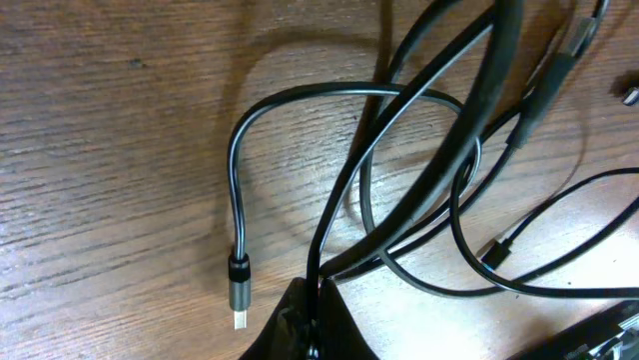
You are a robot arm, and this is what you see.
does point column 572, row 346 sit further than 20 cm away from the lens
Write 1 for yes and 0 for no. 1
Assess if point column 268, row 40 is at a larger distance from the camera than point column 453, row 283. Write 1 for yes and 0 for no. 0
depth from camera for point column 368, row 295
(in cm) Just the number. 17.7
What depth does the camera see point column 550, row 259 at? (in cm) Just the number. 25.9
